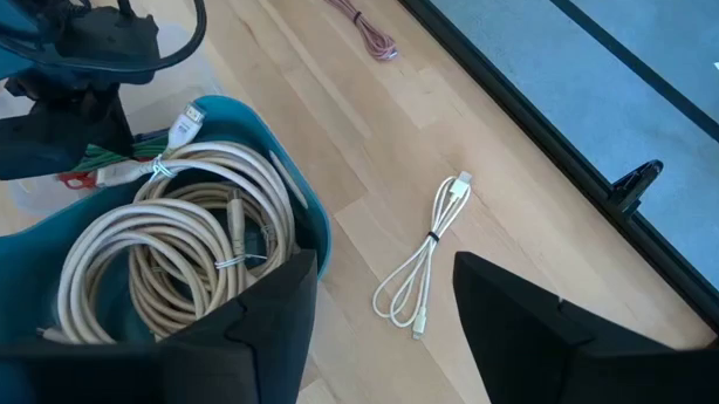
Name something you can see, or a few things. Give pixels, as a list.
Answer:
- thin white cable [431,246]

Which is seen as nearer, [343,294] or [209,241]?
[209,241]

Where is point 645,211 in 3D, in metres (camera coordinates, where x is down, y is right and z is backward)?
(0.032, 0.987, -1.317)

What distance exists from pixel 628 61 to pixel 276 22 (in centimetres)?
164.0

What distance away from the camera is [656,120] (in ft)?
4.778

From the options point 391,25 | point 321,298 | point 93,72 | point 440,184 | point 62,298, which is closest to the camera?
point 93,72

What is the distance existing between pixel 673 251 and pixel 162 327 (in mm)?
494

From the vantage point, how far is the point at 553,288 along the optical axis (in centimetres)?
38.5

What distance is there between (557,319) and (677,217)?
163.3 centimetres

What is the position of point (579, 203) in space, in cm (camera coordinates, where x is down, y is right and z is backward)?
(0.1, 24.0, -41.7)

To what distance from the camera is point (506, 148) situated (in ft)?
1.438

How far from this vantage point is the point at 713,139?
1432mm

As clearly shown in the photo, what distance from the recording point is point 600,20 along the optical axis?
1630 millimetres

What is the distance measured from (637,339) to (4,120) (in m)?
0.367

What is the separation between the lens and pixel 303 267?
9.2cm

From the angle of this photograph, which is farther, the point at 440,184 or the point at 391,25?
the point at 391,25

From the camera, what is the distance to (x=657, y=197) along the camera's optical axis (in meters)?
1.337

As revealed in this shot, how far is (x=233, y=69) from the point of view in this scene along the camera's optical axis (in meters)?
0.463
